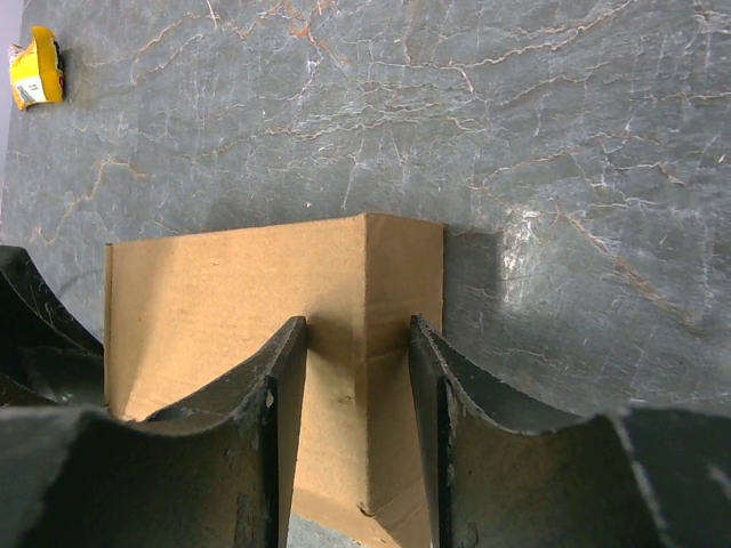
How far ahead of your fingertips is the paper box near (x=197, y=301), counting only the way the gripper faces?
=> Roughly 1.2 in ahead of the tips.
